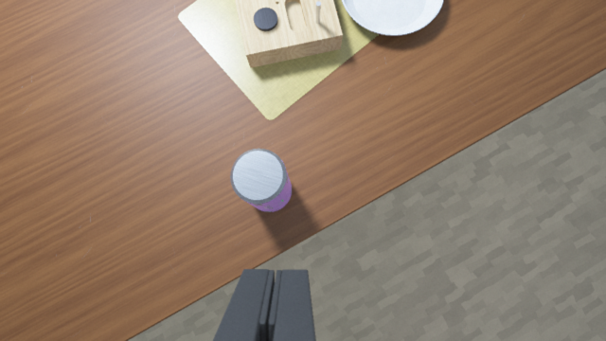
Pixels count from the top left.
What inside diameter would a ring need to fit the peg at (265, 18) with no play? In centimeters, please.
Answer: 3.8cm
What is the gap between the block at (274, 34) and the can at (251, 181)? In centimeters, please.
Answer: 17.0cm
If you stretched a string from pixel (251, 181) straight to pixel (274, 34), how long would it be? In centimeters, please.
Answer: 25.6cm
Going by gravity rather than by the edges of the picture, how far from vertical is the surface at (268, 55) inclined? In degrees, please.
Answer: 1 deg
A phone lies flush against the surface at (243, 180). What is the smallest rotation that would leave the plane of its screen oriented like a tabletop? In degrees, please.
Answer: 0 deg
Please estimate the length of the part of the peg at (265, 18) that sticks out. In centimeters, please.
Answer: 0.6cm
